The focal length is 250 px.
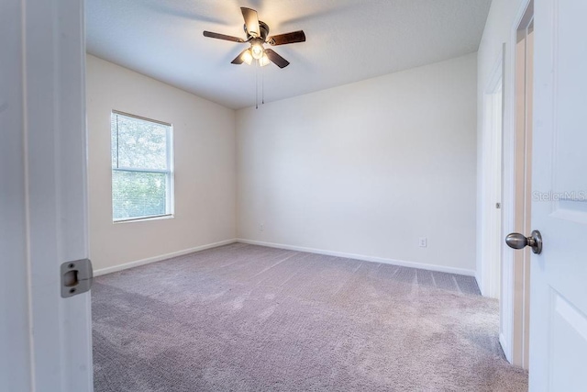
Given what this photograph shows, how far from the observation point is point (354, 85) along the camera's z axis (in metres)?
3.67

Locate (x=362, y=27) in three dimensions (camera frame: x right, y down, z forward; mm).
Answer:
(675, -1645, 2432)

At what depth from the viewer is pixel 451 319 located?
2.04 meters

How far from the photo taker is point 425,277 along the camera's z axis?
116 inches

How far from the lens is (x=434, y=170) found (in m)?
3.14

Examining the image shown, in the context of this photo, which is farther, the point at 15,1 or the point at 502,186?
the point at 502,186

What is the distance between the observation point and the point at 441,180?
310 cm

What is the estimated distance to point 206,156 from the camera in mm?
4367

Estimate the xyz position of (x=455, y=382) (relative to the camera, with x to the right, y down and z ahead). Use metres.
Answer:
(0.90, 1.04, 1.39)

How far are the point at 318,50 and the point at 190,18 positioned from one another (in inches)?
53.0

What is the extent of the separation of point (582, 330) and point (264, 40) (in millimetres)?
2684

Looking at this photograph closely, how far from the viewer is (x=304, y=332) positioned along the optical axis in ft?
6.15

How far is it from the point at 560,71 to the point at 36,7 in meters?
1.05

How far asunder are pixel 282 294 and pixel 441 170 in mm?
2422

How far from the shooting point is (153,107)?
11.7 ft

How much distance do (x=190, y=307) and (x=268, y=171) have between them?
278cm

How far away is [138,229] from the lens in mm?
3430

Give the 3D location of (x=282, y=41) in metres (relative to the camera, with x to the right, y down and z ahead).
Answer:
(-0.10, -1.42, 2.30)

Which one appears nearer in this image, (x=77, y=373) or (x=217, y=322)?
(x=77, y=373)

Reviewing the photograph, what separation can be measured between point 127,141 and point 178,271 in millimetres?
1859

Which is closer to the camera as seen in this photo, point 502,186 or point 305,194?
point 502,186

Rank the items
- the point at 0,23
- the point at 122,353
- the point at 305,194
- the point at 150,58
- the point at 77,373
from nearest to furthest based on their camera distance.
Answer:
the point at 0,23 < the point at 77,373 < the point at 122,353 < the point at 150,58 < the point at 305,194

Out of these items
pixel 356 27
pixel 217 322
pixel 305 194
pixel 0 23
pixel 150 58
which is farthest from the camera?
pixel 305 194
